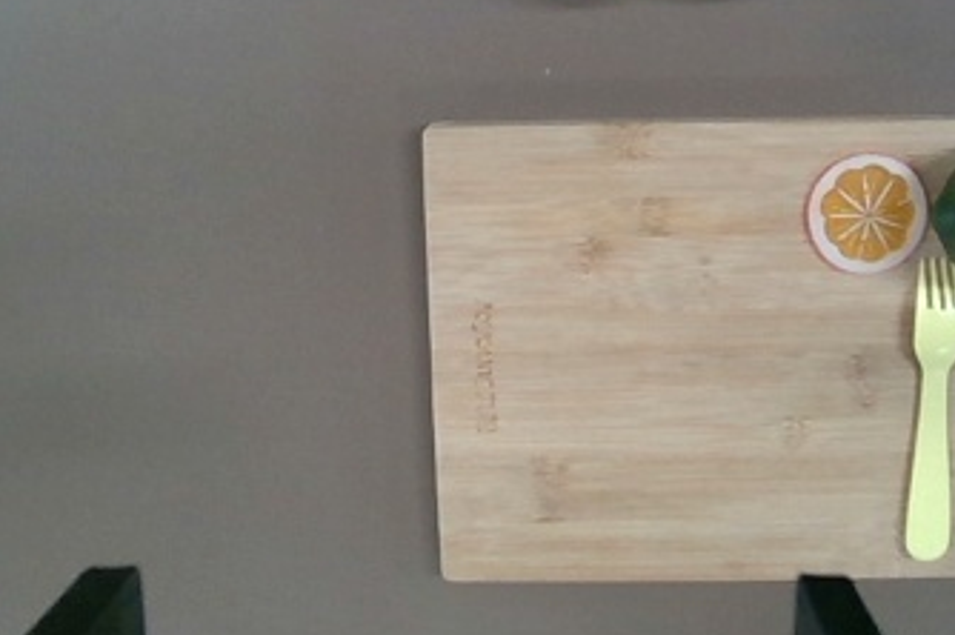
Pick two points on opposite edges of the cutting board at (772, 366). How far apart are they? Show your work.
Physical size ≈ 23.7 cm
Edges: (769, 122), (776, 580)
Size in the image = √((776 - 769)² + (580 - 122)²) = 458 px
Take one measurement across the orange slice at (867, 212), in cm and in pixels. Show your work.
Physical size ≈ 5.7 cm
Edges: (867, 155), (867, 273)
Size in the image = 273 - 155 = 118 px
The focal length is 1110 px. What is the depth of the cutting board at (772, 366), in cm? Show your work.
Distance = focal length × physical size / size in the image = 1110 × 23.7 / 458 = 57.4 cm
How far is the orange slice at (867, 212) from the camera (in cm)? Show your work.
Distance = focal length × physical size / size in the image = 1110 × 5.7 / 118 = 53.6 cm
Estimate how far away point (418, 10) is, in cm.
52.6
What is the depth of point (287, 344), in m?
0.561
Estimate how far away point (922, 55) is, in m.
0.526
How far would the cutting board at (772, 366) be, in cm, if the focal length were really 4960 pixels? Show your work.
Distance = focal length × physical size / size in the image = 4960 × 23.7 / 458 = 256.7 cm
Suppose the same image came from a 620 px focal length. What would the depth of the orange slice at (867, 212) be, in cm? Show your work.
Distance = focal length × physical size / size in the image = 620 × 5.7 / 118 = 29.9 cm
